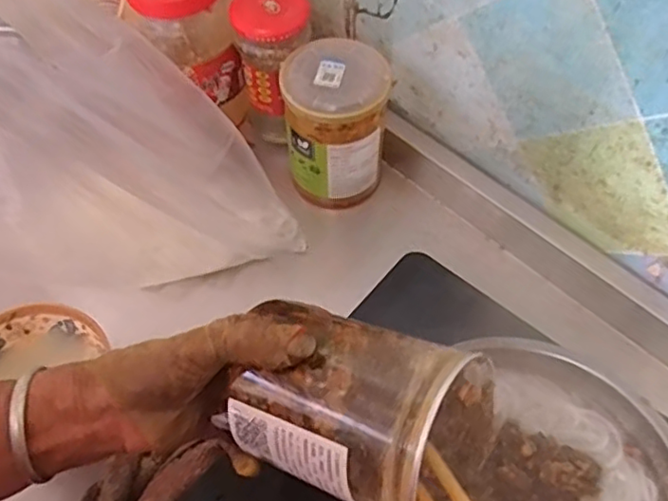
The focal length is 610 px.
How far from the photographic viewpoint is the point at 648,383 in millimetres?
484

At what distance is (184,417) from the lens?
1.015 feet

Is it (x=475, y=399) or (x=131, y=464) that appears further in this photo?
(x=131, y=464)

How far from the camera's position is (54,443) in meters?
0.29

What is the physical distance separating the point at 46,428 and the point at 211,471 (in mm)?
128

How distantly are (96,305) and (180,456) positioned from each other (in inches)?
5.89

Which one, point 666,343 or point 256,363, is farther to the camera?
point 666,343

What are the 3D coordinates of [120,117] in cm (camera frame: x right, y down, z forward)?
(-12.0, -7.5, 34.2)

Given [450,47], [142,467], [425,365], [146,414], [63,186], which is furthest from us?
[450,47]

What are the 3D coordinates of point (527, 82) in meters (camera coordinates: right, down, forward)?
(0.137, -0.120, 0.434)

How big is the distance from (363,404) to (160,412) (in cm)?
10.5

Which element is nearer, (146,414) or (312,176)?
(146,414)

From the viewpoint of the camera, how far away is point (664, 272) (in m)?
0.45

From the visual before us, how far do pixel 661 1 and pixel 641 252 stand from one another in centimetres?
18.7

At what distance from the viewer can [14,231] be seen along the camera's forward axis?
14.71 inches

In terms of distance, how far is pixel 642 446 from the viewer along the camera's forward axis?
35.4cm

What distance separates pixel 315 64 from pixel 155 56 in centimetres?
16.2

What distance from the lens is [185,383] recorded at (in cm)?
29.2

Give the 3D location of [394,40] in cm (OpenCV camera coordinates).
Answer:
(5.0, -17.5, 50.8)

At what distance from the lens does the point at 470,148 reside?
52.4 centimetres

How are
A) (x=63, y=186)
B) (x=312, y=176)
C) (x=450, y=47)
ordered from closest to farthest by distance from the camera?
(x=63, y=186) < (x=450, y=47) < (x=312, y=176)

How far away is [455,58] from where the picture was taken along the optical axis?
47.2 cm

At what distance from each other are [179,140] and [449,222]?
10.60 inches
